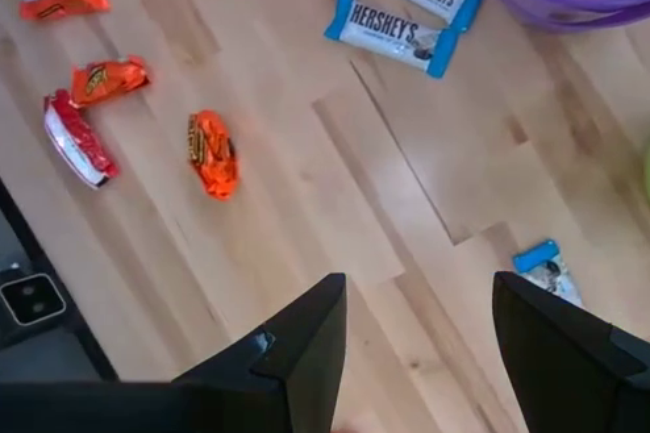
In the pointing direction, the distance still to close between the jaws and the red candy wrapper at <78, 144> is 11.0 in.
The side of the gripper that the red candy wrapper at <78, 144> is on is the left.
